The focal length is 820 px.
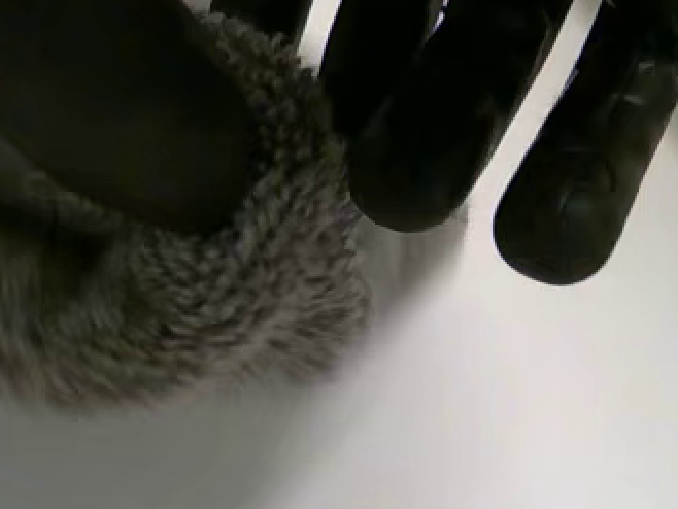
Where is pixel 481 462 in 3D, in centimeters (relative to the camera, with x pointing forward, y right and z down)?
(27.9, 4.9, 7.2)

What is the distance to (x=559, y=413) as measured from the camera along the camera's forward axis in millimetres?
319

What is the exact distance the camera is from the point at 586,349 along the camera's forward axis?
1.160 feet

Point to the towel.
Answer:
(209, 293)

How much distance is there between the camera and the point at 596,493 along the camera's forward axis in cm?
31.0

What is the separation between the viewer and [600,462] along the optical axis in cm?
32.1

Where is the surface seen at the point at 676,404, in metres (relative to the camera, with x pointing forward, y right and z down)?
(0.388, 0.160, 0.071)

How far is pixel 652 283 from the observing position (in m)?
0.45

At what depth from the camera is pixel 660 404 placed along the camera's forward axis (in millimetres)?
376

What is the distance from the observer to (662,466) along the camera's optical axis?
13.77 inches

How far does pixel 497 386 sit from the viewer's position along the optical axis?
0.990ft
